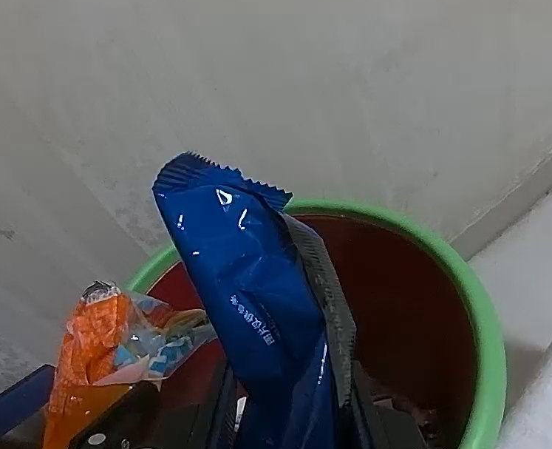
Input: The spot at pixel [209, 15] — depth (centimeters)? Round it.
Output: About 33 cm from the camera.
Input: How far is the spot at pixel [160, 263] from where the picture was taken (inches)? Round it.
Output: Somewhere near 12 in.
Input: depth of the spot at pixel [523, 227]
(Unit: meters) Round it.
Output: Roughly 0.75 m from the viewpoint.
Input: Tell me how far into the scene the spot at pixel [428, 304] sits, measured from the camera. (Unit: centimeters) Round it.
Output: The depth is 27 cm.
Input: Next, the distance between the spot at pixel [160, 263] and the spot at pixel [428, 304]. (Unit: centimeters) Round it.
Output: My estimate is 18 cm.
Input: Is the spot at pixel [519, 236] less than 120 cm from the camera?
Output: Yep
